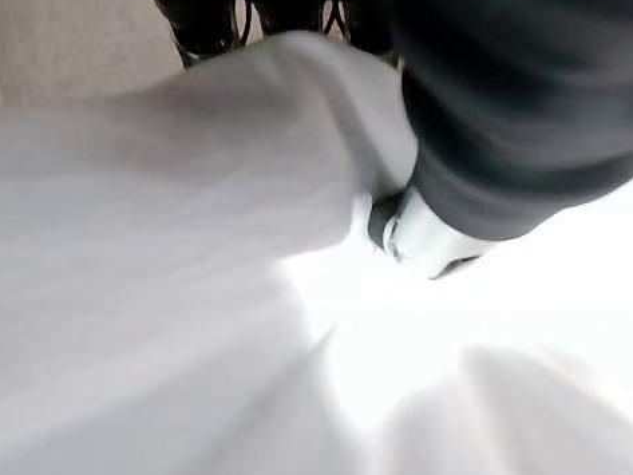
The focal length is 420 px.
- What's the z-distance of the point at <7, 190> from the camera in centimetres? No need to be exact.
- 12 cm.
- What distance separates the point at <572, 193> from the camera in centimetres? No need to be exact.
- 7 cm.
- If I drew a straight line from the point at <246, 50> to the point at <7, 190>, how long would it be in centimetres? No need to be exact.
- 8 cm.
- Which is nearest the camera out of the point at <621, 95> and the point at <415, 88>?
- The point at <621, 95>.
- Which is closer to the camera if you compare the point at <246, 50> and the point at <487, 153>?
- The point at <487, 153>.
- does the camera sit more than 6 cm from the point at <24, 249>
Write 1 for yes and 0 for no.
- 1
